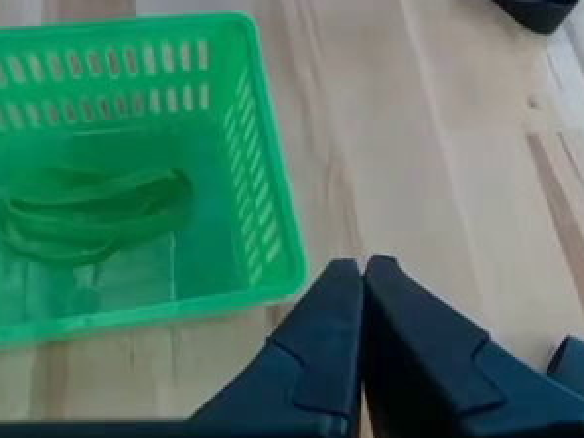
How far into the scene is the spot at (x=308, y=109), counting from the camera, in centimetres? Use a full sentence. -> Relative to the camera, the spot at (x=308, y=109) sits at a depth of 29.5 centimetres.
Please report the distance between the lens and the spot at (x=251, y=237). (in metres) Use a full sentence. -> The range from the camera to the spot at (x=251, y=237) is 0.247 metres.
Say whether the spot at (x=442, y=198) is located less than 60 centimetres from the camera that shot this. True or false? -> true
